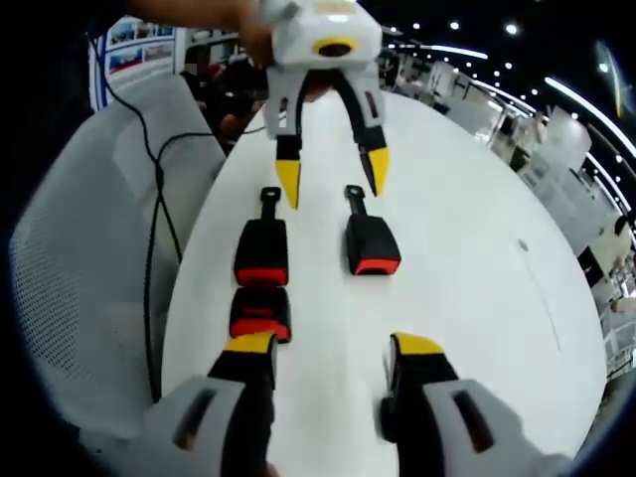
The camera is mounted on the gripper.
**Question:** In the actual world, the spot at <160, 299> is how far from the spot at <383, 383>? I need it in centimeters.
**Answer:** ~23.6 cm

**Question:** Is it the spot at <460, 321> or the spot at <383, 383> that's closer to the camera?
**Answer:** the spot at <383, 383>

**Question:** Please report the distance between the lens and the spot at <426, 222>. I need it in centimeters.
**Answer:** ~28.9 cm

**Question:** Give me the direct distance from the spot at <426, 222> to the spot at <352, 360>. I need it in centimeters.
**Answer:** ~22.7 cm

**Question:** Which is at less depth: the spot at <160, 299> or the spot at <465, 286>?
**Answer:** the spot at <160, 299>

